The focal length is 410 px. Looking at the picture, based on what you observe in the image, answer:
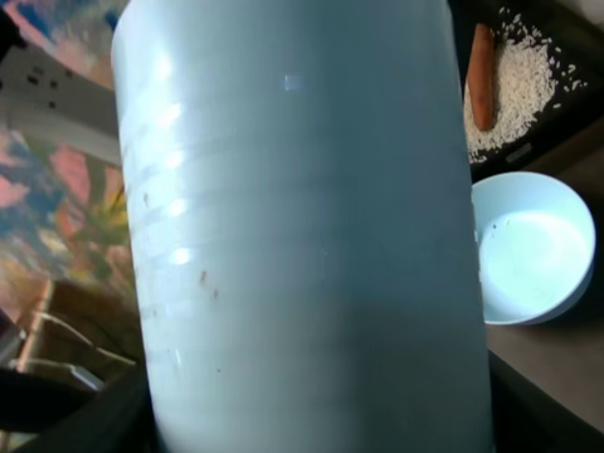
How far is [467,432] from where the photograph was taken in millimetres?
70

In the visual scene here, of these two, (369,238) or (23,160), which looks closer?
(369,238)

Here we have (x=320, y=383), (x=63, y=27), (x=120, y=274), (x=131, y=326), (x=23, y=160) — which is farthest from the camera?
(x=131, y=326)

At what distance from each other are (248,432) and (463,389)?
37 millimetres

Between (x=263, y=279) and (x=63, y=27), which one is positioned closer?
(x=263, y=279)

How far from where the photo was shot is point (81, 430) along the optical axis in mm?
65

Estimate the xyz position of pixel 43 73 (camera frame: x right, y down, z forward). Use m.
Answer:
(-0.206, -0.122, 0.323)

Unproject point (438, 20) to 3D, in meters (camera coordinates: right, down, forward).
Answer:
(0.025, -0.037, 0.073)

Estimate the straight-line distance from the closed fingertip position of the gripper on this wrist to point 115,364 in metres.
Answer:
1.585

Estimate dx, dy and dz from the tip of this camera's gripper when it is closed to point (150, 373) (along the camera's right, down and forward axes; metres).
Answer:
(-0.030, -0.006, -0.017)

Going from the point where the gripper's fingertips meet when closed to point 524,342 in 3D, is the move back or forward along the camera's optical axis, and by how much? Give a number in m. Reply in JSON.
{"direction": "forward", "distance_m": 0.207}

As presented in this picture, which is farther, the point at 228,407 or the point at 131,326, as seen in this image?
the point at 131,326

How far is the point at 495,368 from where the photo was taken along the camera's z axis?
3.30 inches

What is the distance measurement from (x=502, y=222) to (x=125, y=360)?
150.0cm

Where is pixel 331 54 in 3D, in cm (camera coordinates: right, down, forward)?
(0.5, -2.6, 6.2)

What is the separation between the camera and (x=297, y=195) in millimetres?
62

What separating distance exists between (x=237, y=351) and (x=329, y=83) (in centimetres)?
4.4

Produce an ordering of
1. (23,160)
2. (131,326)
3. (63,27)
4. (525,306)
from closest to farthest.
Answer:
(525,306) → (63,27) → (23,160) → (131,326)

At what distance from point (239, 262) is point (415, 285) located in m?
0.028

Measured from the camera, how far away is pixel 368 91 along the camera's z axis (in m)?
0.063

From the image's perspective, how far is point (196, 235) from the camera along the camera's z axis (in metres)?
0.066

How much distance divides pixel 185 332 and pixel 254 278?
0.017 m

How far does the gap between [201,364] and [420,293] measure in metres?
0.037

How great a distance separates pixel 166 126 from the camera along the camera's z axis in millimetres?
68

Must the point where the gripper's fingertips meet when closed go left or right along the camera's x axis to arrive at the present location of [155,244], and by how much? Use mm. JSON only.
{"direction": "left", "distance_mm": 27}

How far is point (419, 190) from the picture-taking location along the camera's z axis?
6.7 cm

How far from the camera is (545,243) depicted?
0.314 m
